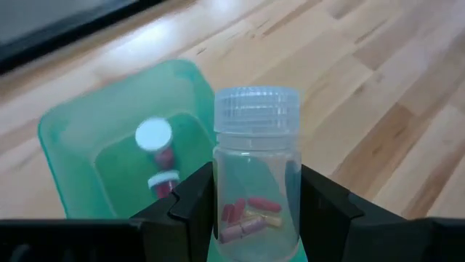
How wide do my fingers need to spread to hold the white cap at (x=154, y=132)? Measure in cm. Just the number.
2.8
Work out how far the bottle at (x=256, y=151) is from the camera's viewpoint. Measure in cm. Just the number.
8.4
